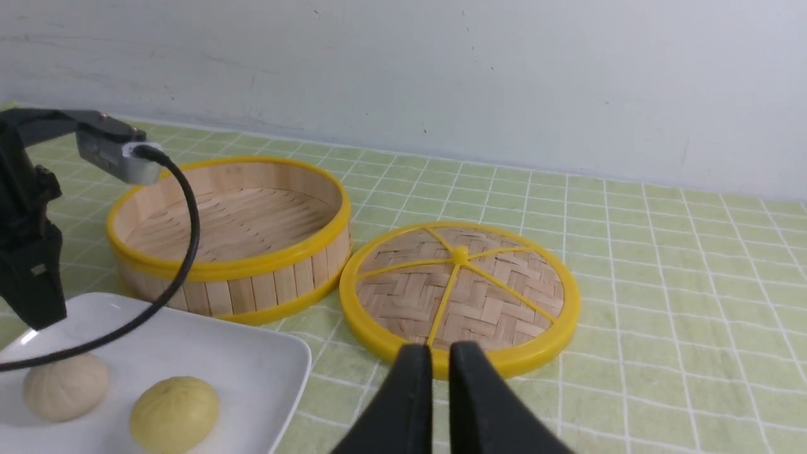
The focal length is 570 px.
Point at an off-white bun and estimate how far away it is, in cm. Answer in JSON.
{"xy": [65, 385], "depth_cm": 39.8}
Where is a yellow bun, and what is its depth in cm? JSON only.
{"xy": [174, 410], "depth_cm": 37.6}
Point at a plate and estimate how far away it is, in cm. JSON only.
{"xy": [250, 360], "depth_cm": 46.5}
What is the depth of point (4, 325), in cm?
50.8
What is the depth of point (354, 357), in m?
0.485
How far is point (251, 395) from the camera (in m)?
0.438
